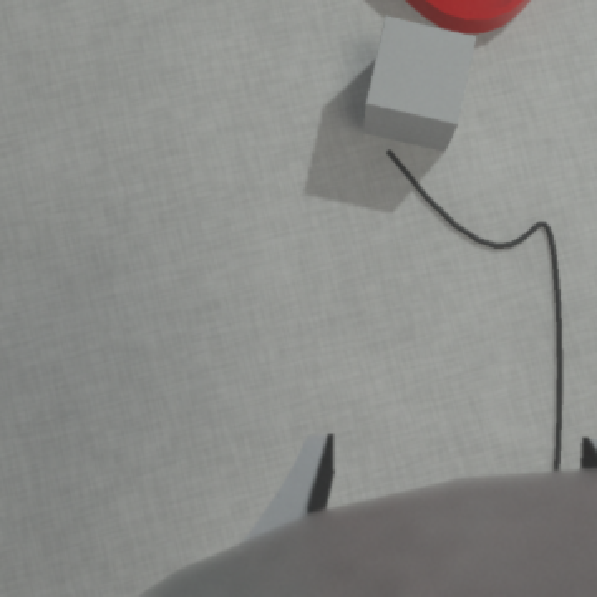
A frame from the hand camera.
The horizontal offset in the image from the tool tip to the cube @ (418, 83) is 0.4 cm left.
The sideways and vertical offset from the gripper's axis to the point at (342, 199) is 4.7 cm left and 3.1 cm up.
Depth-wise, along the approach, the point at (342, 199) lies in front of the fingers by 30.3 cm.
